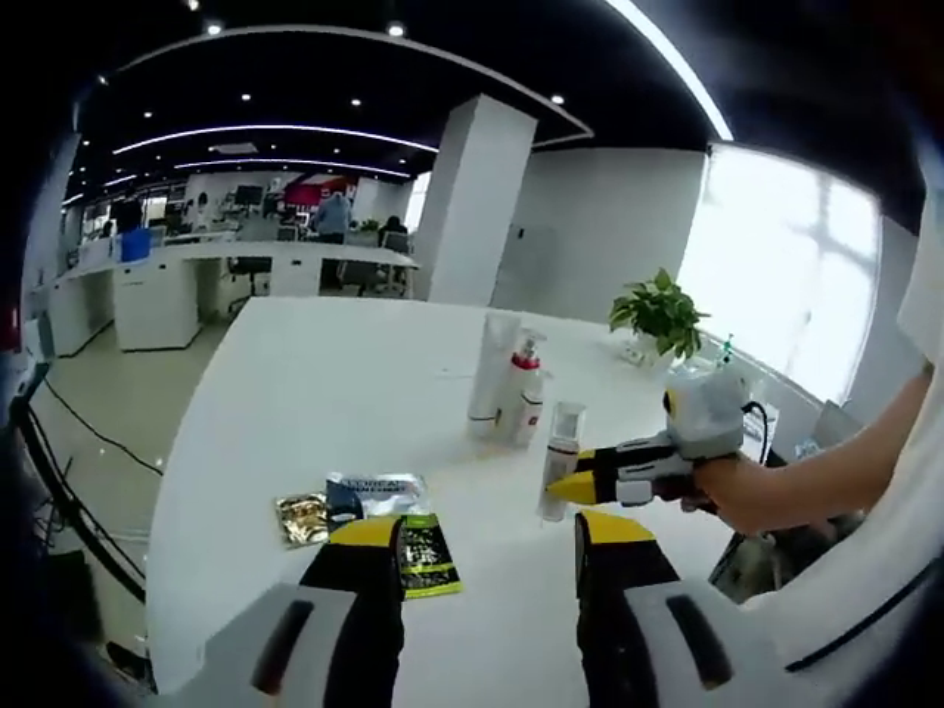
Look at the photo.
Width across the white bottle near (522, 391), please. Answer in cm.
5.4
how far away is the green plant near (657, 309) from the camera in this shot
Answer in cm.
97.0
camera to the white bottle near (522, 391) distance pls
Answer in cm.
43.3
